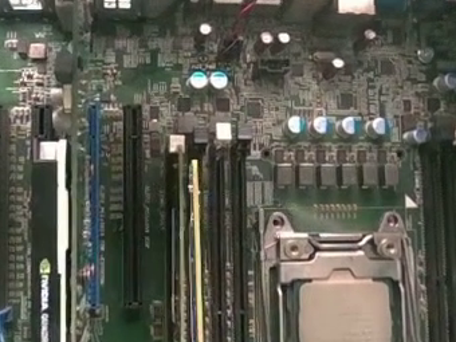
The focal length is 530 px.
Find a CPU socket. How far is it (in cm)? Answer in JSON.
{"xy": [344, 341], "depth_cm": 24.1}
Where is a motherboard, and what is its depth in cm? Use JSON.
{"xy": [6, 325], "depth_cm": 23.4}
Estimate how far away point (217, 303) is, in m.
0.241
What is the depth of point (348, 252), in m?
0.246
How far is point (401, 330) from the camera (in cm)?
24.7
